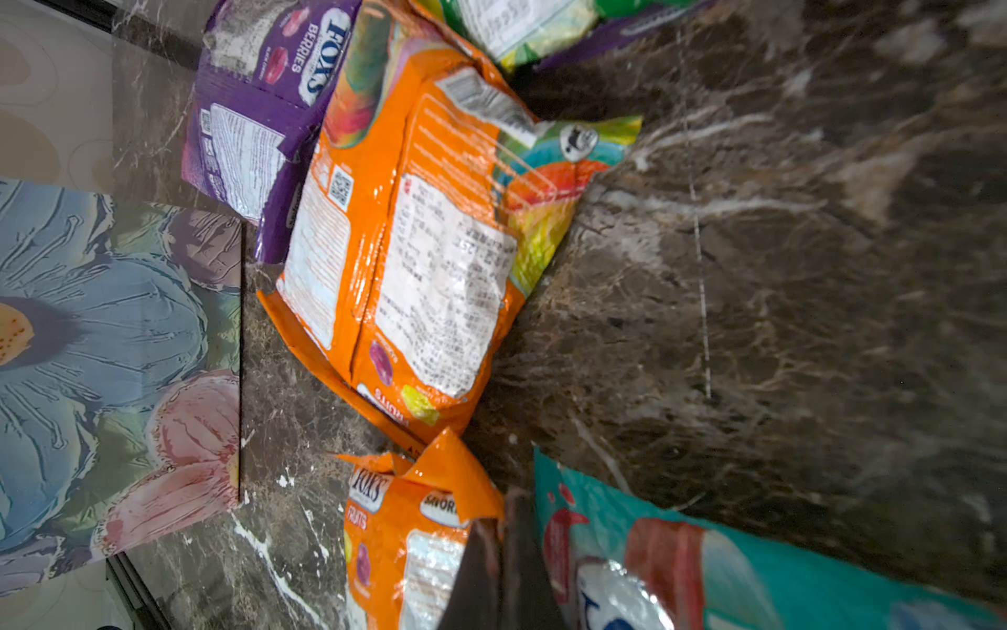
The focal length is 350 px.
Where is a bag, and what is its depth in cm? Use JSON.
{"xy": [446, 185], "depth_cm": 10.0}
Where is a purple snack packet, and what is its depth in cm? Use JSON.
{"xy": [274, 46], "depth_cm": 17.7}
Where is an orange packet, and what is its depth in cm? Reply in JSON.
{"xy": [414, 506], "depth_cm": 11.0}
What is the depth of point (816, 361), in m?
0.088
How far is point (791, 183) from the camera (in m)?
0.091
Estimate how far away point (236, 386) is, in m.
0.266
